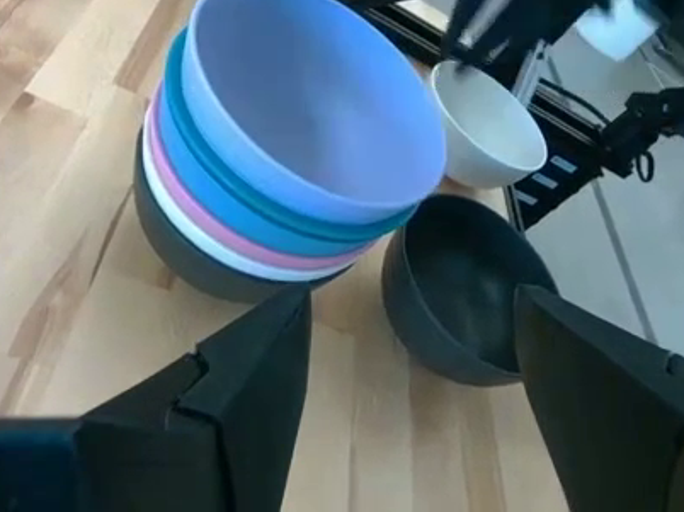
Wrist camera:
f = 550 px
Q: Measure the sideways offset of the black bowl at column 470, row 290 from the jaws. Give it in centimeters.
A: 7.4 cm right or so.
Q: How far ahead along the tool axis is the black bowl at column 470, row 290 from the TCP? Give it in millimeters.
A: It's 299 mm.
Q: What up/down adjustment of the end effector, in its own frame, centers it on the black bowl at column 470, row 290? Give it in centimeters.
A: It's 15.5 cm down in the gripper's frame.
